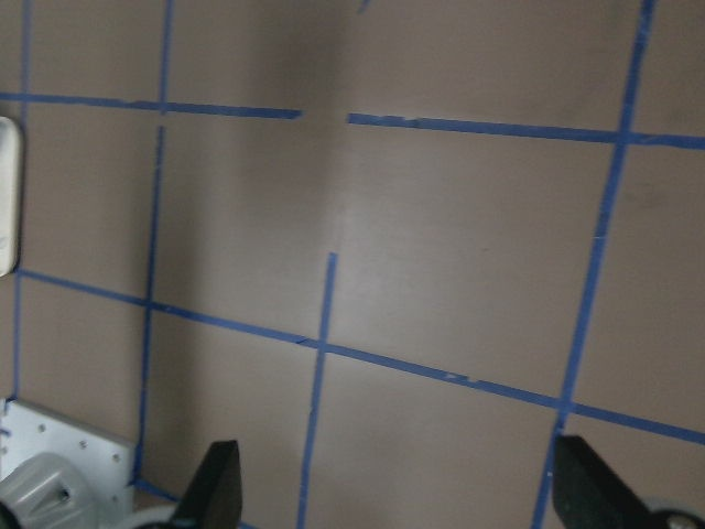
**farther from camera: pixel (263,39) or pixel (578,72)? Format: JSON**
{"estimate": "pixel (263,39)"}

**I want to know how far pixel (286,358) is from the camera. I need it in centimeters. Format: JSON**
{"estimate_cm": 56.9}

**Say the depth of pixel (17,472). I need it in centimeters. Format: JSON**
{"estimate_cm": 68.4}

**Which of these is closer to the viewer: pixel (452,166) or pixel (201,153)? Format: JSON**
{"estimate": "pixel (452,166)"}

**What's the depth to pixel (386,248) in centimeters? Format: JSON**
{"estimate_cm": 51.1}

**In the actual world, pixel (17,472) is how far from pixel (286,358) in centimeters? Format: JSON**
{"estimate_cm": 43.3}

